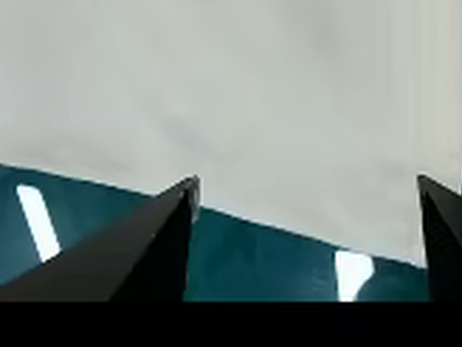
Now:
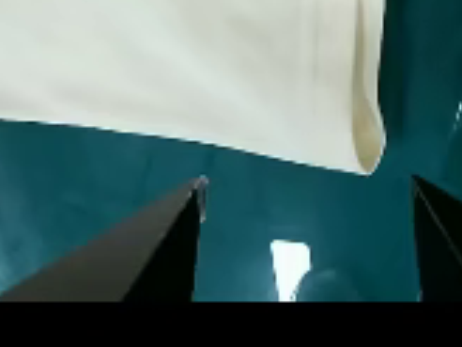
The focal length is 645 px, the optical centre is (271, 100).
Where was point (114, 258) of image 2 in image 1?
on the gripper
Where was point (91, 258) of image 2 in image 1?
on the gripper
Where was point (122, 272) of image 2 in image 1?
on the gripper
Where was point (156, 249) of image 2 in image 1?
on the gripper
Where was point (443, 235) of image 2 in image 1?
on the gripper
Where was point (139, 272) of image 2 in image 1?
on the gripper
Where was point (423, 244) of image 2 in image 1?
on the gripper
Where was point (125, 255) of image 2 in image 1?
on the gripper
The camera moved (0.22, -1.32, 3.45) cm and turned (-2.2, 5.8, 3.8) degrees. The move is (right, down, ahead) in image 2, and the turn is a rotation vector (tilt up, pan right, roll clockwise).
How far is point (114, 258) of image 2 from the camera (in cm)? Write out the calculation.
Match in image 1: it moves with the camera, so can't triangulate
Depth ≈ 12.0 cm
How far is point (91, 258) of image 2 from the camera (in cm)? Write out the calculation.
Match in image 1: it moves with the camera, so can't triangulate
Depth ≈ 12.0 cm
